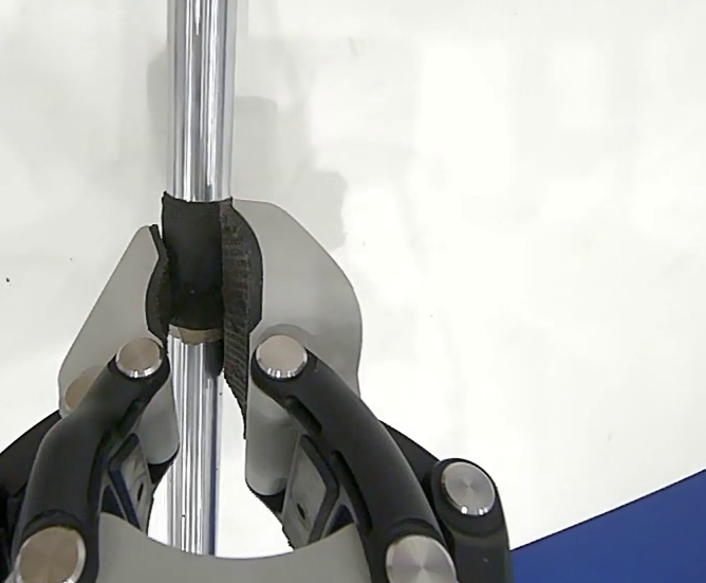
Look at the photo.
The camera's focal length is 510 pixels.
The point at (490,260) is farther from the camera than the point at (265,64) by 4.1 cm.
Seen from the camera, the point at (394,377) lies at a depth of 18.4 cm.
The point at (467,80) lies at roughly 13.8 cm from the camera.
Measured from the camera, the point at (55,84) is 11.6 cm away.
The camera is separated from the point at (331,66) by 12.9 cm.
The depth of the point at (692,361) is 20.3 cm.
